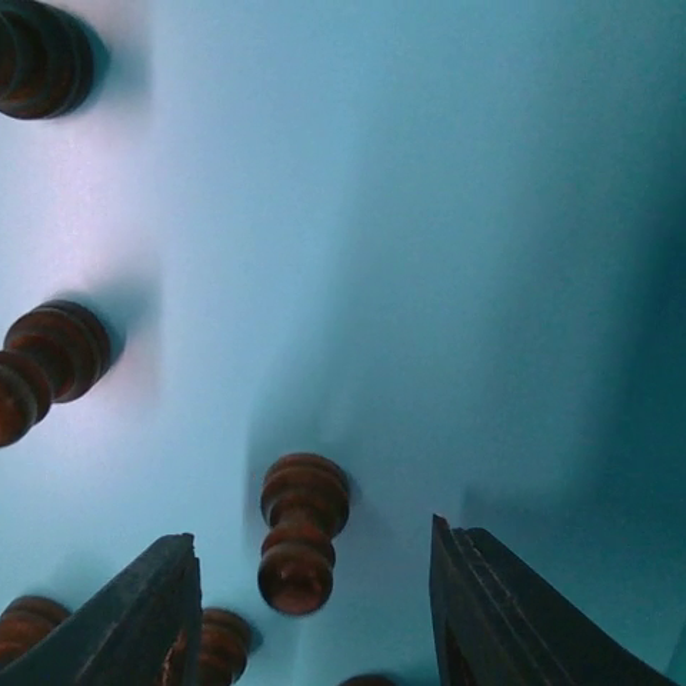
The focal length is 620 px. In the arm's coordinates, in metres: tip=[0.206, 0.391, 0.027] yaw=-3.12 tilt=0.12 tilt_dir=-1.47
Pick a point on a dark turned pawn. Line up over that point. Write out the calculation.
Dark turned pawn: pixel (306, 492)
Going straight down, the gripper lands at: (327, 566)
Error right in the image ≈ -0.004 m
Error up in the image ≈ 0.008 m
Image right, in the arm's axes = (cos(yaw), sin(yaw)) = (cos(-3.12), sin(-3.12)) = (-1.000, -0.022)
Image up, in the arm's axes = (-sin(yaw), cos(yaw)) = (0.022, -1.000)
Move = error right · image right + error up · image up = -0.004 · (-1.000, -0.022) + 0.008 · (0.022, -1.000) = (0.004, -0.008) m
New position = tip + move = (0.206, 0.391) + (0.004, -0.008) = (0.210, 0.383) m
Distance to move = √(0.004² + (-0.008)²) = 0.009 m
Lined up already (within 0.02 m)? 0.009 < 0.02, so yes
